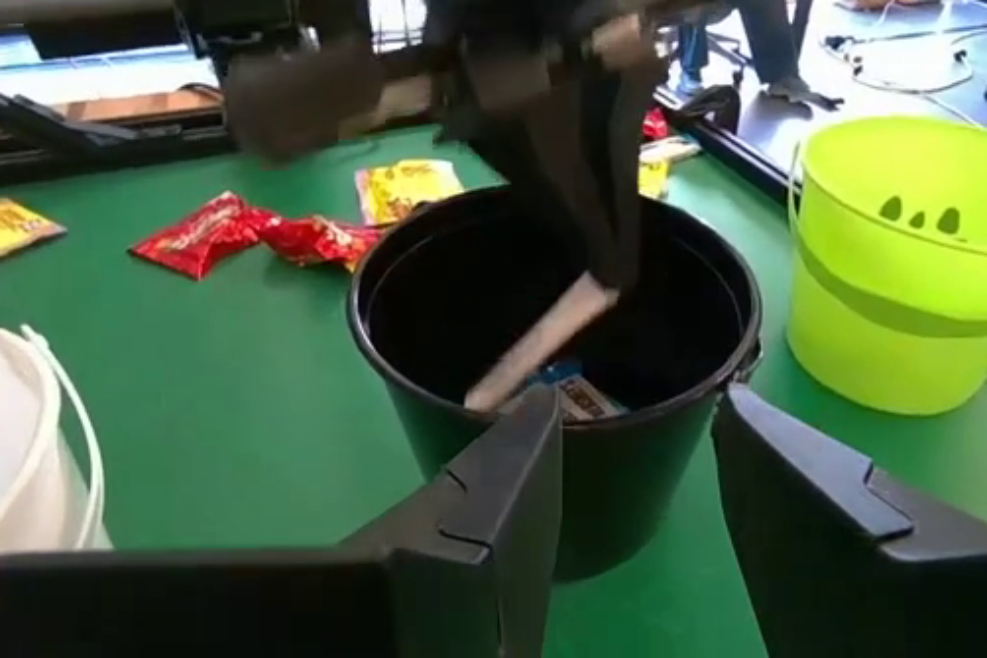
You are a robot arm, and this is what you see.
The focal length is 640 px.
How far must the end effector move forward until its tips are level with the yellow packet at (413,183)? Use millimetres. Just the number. 409
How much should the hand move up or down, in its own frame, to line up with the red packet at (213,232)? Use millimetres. 51 down
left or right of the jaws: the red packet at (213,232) left
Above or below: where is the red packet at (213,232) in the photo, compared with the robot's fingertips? above
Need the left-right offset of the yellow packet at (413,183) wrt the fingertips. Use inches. 5.9 left
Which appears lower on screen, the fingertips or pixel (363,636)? pixel (363,636)
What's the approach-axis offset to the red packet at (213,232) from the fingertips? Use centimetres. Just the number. 32.9
